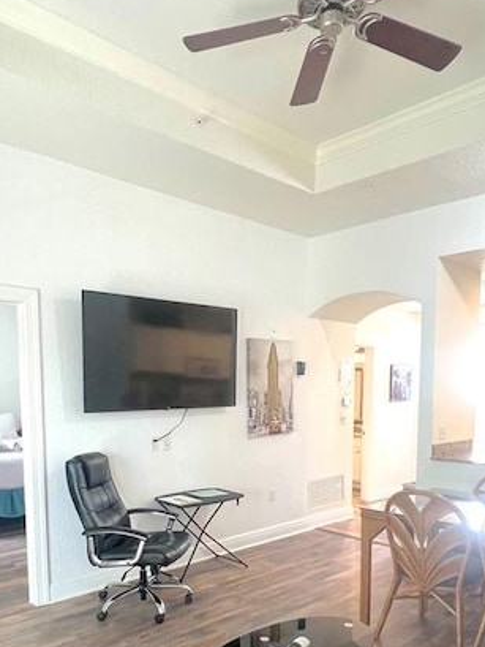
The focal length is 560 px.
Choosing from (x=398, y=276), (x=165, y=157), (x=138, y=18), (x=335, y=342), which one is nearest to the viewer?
(x=138, y=18)

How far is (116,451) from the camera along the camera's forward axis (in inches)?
162

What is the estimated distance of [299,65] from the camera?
11.2ft

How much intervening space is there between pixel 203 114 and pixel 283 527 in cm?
363

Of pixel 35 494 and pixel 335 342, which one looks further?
pixel 335 342

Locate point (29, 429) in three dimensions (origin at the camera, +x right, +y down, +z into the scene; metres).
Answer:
(-1.45, 0.75, 3.71)

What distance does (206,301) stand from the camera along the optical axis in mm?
4820

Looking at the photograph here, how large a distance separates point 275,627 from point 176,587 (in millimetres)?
1673

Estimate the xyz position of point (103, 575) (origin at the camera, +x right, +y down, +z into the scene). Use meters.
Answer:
(-1.05, 1.90, 3.87)

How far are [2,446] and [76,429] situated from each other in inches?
116

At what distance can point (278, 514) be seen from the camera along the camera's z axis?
206 inches

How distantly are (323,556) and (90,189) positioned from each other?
11.4 feet

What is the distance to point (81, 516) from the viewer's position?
350 cm

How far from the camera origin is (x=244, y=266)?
5.14 metres

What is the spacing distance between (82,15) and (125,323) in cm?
179

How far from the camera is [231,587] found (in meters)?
3.85

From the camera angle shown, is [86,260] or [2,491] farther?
[2,491]

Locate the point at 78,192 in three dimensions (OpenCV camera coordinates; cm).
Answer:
(-113, -83, 410)

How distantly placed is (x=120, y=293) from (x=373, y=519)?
2.39 m

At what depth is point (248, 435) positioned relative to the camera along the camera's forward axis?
5.03 metres

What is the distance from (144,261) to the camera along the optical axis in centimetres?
442

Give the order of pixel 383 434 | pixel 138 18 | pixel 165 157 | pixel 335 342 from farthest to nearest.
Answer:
pixel 383 434, pixel 335 342, pixel 165 157, pixel 138 18

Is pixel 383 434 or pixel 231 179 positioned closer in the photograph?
pixel 231 179
